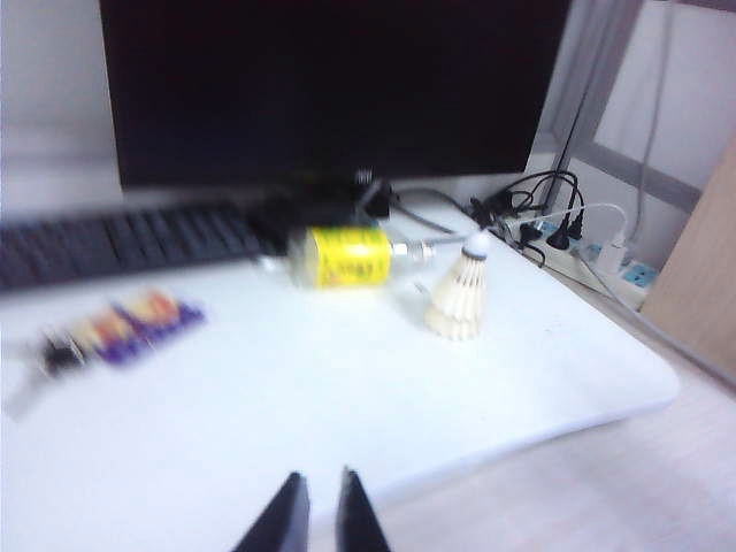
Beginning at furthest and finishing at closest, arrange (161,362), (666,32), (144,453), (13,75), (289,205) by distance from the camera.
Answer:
(666,32) → (289,205) → (13,75) → (161,362) → (144,453)

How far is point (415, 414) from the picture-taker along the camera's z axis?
44.6cm

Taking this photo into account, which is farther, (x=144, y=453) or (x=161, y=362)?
(x=161, y=362)

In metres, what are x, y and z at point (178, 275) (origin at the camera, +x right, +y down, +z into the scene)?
(-0.213, -0.002, 0.559)

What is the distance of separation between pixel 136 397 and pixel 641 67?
861 mm

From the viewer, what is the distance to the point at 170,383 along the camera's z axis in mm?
428

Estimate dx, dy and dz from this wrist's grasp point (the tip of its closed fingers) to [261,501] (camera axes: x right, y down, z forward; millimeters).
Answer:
(-69, 114, 259)

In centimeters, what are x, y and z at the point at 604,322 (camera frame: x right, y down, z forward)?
(26.9, 5.4, 62.4)

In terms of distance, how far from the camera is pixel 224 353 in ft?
1.540

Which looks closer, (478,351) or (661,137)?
(478,351)

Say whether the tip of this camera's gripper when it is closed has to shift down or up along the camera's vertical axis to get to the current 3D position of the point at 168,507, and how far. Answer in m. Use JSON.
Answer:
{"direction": "down", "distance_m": 0.110}

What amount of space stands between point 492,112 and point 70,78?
49.5 cm

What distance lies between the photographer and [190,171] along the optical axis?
0.551 metres

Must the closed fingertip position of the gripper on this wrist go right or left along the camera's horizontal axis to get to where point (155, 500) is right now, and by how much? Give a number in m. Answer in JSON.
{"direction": "left", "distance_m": 0.135}

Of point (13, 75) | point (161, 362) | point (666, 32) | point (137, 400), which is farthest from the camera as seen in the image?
point (666, 32)

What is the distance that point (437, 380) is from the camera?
1.603ft

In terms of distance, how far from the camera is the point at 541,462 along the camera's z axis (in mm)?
501

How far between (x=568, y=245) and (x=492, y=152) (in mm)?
218

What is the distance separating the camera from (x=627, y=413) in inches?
19.85

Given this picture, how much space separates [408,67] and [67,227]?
0.412m

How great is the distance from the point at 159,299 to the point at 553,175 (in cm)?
69.6

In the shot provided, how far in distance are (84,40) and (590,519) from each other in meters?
0.671

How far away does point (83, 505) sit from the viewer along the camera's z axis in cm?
32.8

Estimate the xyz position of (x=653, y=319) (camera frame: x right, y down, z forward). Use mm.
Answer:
(383, 58, 728)

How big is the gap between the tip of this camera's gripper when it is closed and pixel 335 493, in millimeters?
298

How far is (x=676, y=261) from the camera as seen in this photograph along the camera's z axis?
691mm

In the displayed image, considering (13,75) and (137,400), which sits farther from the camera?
(13,75)
